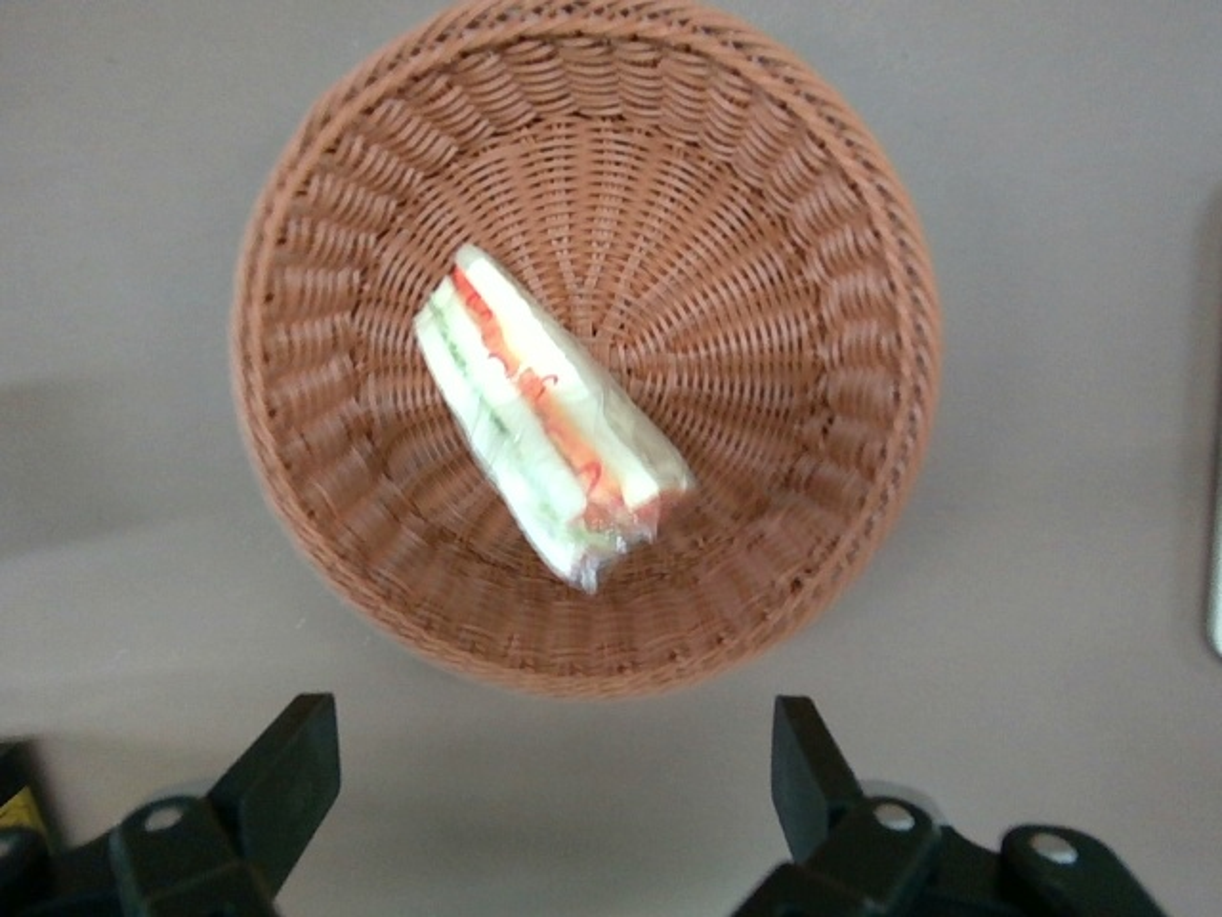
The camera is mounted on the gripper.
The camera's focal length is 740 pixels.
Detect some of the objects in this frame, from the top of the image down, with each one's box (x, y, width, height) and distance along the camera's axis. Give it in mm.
brown wicker basket: [233, 0, 706, 697]; 327 mm
wrapped sandwich: [414, 246, 279, 346]; 251 mm

